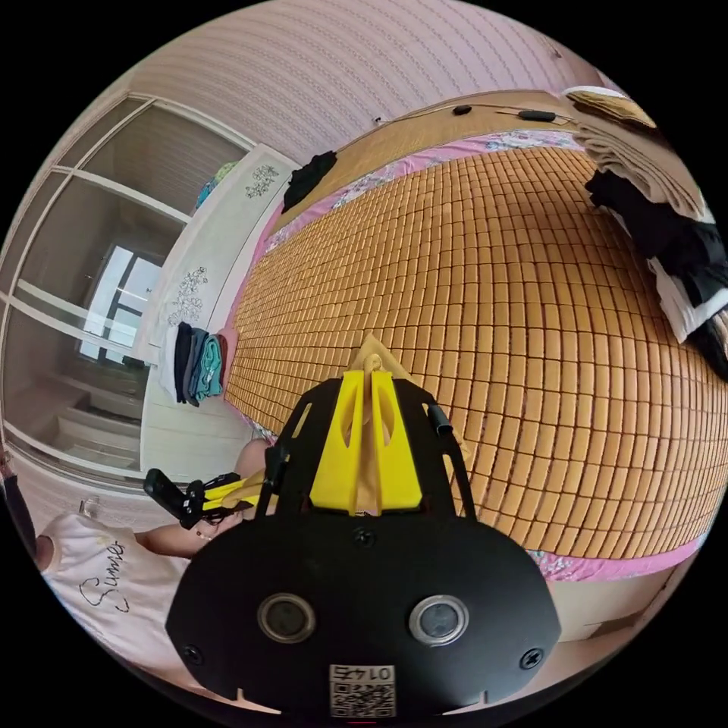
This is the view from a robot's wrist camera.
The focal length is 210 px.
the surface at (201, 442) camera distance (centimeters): 115.6
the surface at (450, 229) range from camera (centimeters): 32.5
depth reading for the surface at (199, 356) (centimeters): 66.9
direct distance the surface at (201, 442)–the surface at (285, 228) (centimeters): 145.3
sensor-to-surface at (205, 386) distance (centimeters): 69.3
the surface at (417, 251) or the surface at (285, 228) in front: surface at (417, 251)
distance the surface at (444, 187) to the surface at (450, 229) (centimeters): 16.5
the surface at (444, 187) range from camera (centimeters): 36.0
